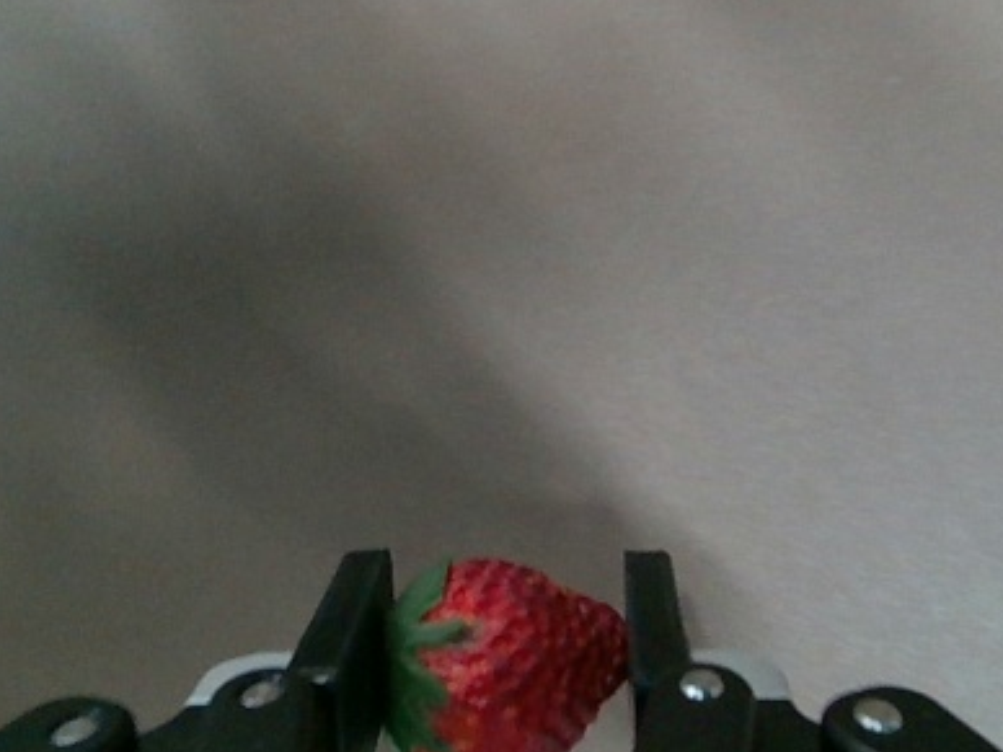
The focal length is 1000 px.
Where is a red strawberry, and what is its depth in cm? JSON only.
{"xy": [505, 660], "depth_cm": 13.3}
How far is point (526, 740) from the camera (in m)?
0.132
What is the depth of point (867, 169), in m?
0.182
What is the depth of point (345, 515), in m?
0.176
